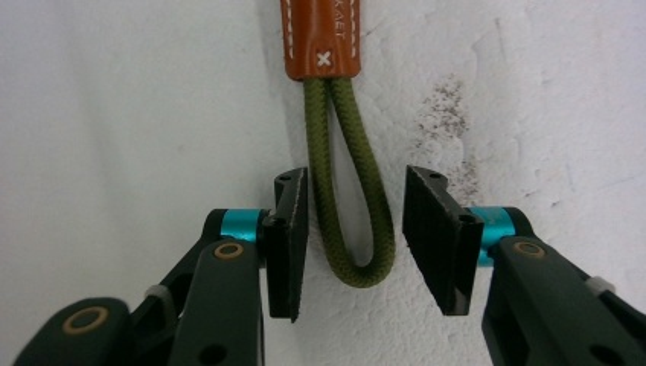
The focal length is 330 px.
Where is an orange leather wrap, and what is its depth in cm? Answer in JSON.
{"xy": [319, 20], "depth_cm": 9.2}
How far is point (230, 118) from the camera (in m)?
0.107
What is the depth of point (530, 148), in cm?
11.3
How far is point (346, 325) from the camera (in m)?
0.117
